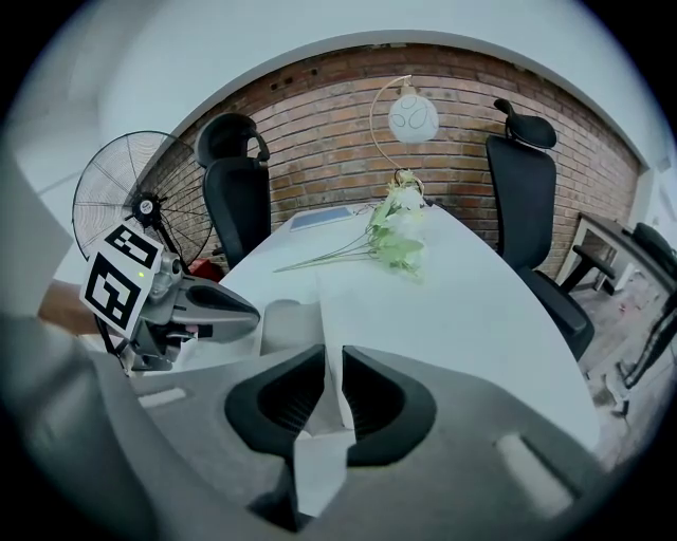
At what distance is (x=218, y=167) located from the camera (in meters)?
0.277

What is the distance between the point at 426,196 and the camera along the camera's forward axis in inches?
25.38

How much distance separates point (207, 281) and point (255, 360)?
17.4 centimetres

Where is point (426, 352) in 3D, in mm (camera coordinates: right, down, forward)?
(92, 86, 141)

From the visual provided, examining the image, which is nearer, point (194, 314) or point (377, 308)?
point (194, 314)

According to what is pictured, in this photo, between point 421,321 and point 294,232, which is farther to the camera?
point 294,232

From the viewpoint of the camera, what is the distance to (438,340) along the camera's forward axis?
5.82 inches

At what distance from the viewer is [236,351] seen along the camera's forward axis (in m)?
0.178

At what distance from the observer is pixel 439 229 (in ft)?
1.171

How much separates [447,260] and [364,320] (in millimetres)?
193

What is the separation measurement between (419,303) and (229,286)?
0.362 meters

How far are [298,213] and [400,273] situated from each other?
595 millimetres

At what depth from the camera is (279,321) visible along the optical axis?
212 millimetres

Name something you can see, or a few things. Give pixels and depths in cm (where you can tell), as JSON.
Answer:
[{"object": "blue notebook", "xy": [322, 219], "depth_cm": 54.2}, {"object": "brick wall", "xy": [328, 115]}, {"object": "white table", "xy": [477, 317], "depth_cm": 15.4}, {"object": "round lamp", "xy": [413, 120]}, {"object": "fan", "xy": [132, 185]}, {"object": "glasses case", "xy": [282, 327]}]

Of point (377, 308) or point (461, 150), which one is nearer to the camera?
point (377, 308)

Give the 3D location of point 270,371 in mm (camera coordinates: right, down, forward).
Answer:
(-32, 49, 66)

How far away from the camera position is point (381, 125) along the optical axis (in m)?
0.518

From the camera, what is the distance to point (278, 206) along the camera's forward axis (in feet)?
2.651
